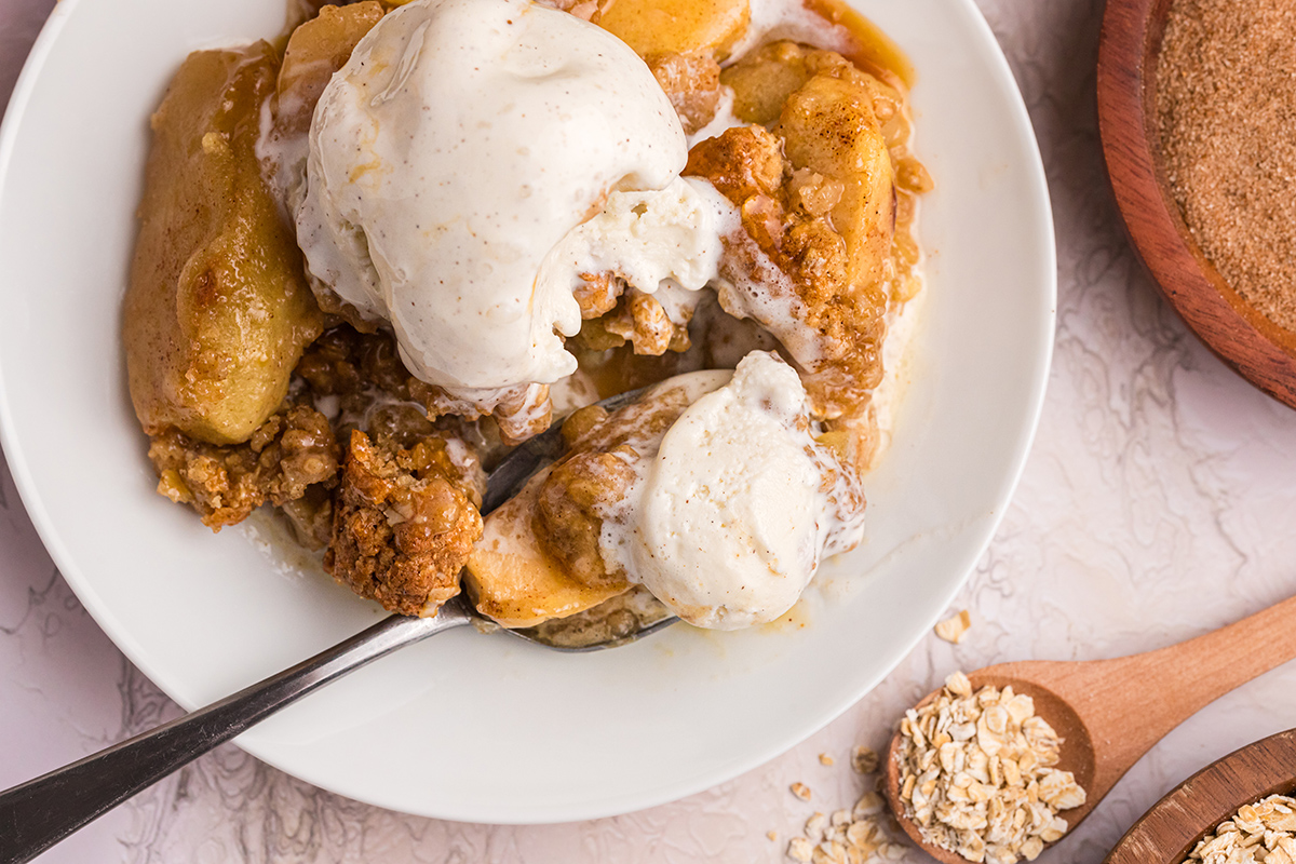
(1) how wide would u say the scoop of vanilla ice cream at (740, 501) is
[A] 0.251 m
[B] 0.073 m
[C] 0.135 m
[D] 0.039 m
Solution: [D]
(2) Estimate the distance between the camera and the scoop of vanilla ice cream at (740, 501).
[A] 0.216 m
[B] 0.367 m
Solution: [A]
